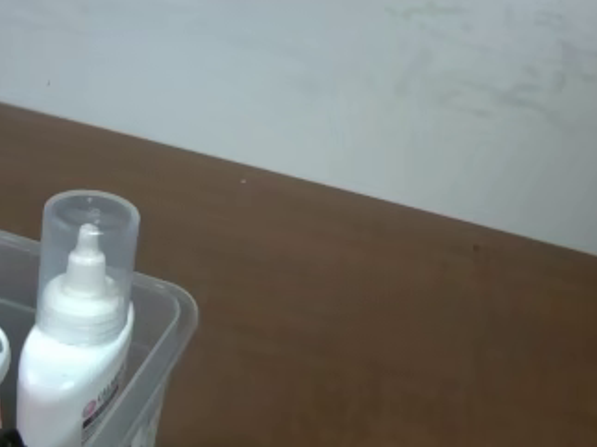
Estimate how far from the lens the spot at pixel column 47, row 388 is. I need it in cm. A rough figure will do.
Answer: 18 centimetres.
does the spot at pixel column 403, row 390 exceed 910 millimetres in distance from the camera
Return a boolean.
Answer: False
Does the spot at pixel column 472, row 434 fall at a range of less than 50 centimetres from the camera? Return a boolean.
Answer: True
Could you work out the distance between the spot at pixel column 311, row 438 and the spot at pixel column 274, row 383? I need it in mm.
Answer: 44 millimetres.
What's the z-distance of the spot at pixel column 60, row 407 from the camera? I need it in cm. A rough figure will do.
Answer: 19 centimetres.
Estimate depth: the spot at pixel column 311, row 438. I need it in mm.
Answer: 323 millimetres.
